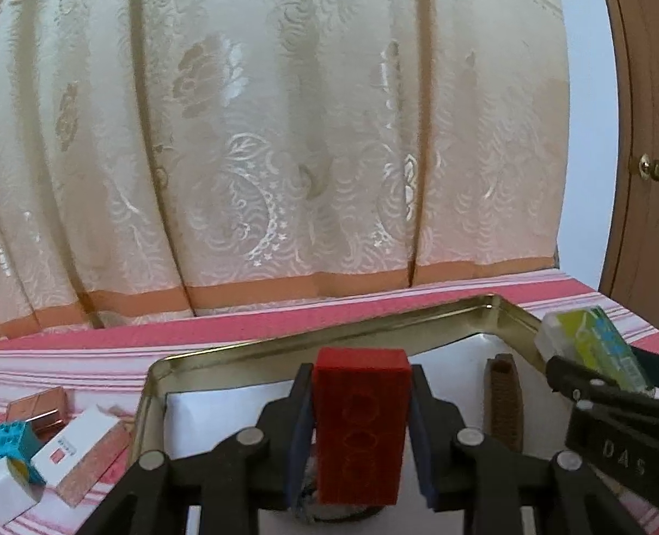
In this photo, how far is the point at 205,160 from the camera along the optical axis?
0.315 m

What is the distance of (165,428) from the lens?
190 millimetres

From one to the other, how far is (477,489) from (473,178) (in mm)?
370

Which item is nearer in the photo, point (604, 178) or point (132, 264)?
point (132, 264)

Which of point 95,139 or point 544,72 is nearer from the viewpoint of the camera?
point 95,139

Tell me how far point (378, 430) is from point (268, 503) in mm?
52

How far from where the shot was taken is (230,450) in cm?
7.0

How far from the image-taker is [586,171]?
0.466 m

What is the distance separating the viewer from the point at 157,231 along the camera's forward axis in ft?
1.073

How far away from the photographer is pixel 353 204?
14.36 inches

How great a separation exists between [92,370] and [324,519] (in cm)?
28.0

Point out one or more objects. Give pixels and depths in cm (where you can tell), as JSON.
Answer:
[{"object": "pink striped cloth", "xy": [16, 517]}, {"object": "gold metal tin", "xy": [316, 340]}, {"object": "blue brick", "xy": [0, 438]}, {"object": "red toy brick", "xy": [359, 425], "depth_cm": 10.4}]

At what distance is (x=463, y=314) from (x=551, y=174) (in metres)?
0.275

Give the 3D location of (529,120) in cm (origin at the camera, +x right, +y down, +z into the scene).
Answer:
(24.6, -19.3, 33.7)

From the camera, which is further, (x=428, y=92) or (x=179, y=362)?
(x=428, y=92)

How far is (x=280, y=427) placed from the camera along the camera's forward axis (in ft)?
0.268

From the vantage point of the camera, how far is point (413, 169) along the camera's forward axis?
1.155 feet

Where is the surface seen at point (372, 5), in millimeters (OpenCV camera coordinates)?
(36, -272, 263)
